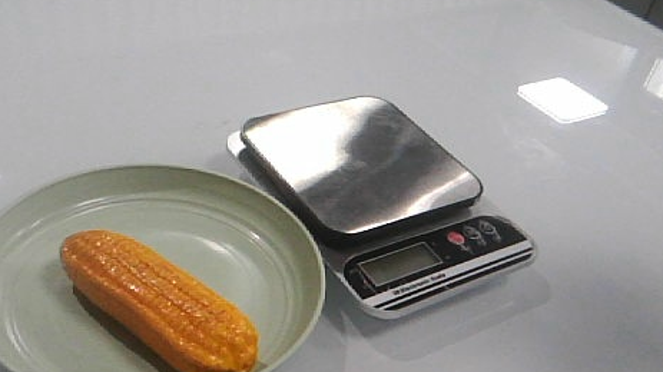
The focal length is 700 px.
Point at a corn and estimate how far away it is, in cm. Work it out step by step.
Location: (192, 326)
Edges: (136, 336), (183, 269)
Span in pixels = sqrt((183 - 136)**2 + (336 - 269)**2) = 82 px
Real span ~ 4.3 cm
Distance = focal length * real span / span in pixels = 700 * 4.3 / 82 = 36.7 cm
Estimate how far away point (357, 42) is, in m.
0.726
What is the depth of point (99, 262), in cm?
38.3
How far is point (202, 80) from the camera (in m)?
0.622
